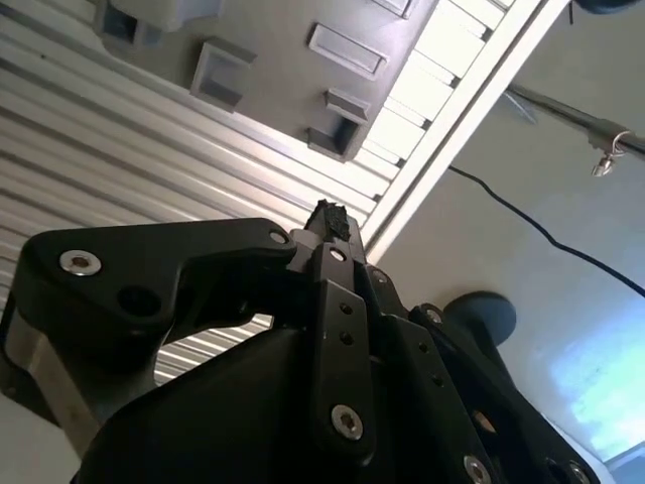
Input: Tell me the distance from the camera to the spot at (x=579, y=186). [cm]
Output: 124
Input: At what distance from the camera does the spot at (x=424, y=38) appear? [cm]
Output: 30
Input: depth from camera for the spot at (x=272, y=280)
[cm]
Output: 11
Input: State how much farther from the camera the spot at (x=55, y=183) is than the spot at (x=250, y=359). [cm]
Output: 29
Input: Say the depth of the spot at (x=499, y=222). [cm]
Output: 130
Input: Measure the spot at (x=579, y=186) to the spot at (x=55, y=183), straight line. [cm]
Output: 138
